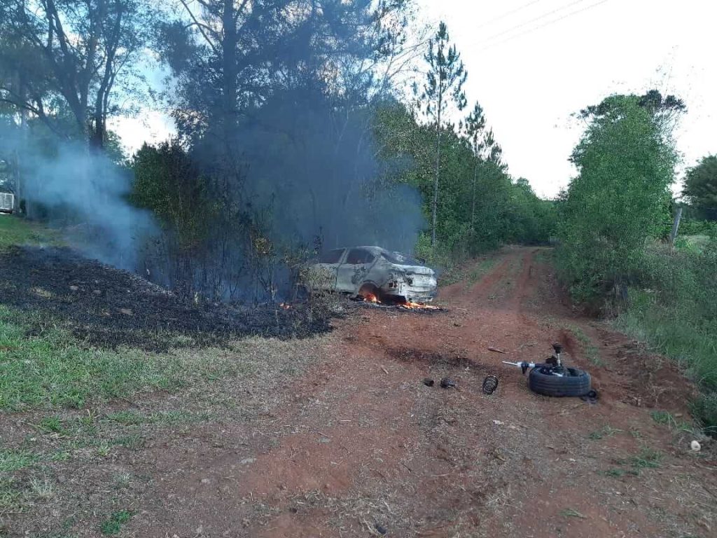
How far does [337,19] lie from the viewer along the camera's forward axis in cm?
1574

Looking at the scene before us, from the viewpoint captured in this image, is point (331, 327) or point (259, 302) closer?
point (331, 327)

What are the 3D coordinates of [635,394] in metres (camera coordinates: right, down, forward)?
(3.38, 1.53, 5.80)

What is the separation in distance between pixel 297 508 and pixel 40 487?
5.26ft

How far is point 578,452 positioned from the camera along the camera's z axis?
4176mm

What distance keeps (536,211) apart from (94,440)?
45.7 metres

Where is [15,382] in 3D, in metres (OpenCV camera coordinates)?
(-3.15, 1.04, 4.36)

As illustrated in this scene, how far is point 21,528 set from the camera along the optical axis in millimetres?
2625

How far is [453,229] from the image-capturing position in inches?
1016

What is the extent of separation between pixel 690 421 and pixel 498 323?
17.2 feet

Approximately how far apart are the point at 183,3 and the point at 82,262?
31.3 feet

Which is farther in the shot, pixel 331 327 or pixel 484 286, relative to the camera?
pixel 484 286

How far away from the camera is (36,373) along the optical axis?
4.60 meters

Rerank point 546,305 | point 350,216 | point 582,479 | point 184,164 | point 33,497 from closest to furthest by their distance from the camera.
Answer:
point 33,497 → point 582,479 → point 184,164 → point 546,305 → point 350,216

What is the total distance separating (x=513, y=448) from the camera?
4.24 metres

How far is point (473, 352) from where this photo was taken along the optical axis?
7566 mm

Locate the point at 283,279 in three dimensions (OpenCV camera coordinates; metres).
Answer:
(-1.74, 0.24, 11.13)

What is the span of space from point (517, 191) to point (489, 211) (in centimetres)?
1306

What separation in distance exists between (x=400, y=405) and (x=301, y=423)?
1267mm

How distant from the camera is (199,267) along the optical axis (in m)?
10.3

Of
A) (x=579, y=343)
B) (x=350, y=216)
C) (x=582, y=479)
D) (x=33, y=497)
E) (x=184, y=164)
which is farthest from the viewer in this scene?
(x=350, y=216)

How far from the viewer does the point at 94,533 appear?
2688 millimetres

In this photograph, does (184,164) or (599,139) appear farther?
(599,139)
